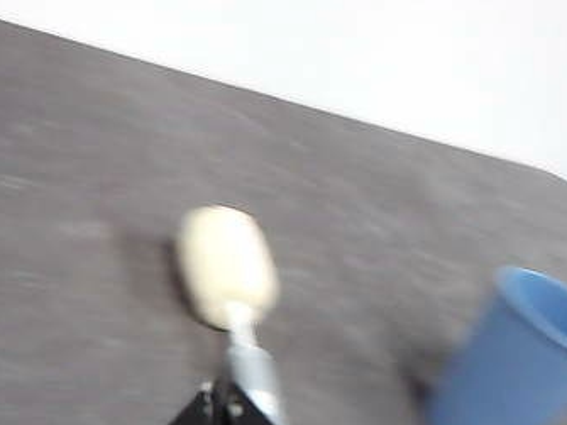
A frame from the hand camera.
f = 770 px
Question: Taking depth into account, what's the distance between the spot at pixel [251, 415] and the spot at pixel [227, 31]? (in centimeters)
Answer: 77.3 centimetres

Question: Which is farther away in this picture, the cup brush at [234, 292] or the spot at pixel [239, 161]?
Answer: the spot at pixel [239, 161]

Question: Say how far the cup brush at [234, 292] is from the spot at pixel [239, 161]. (in centimeters)
Answer: 27.7 centimetres

Question: From this vantage point, how far off is the spot at pixel [285, 315]? (in centimeters)
Answer: 52.8 centimetres

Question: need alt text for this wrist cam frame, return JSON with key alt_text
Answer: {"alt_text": "Blurry view of a cream-headed tool with a pale handle on a dark grey surface, with a blue cup at the right"}

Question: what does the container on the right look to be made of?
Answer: It looks like plastic.

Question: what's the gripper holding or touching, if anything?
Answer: looks like the cream-headed tool's handle

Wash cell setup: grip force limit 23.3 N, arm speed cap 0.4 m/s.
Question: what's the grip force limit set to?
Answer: 23.3 N

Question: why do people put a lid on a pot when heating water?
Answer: The lid traps heat and steam, so the water boils faster.

